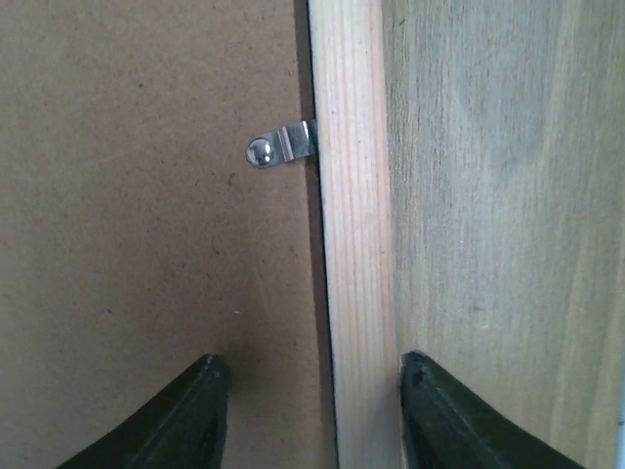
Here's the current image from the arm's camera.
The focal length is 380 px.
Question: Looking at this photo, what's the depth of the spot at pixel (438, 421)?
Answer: 6.8 centimeters

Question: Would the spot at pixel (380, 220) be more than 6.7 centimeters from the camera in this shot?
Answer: yes

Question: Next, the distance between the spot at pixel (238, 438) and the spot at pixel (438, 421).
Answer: 6.6 centimeters

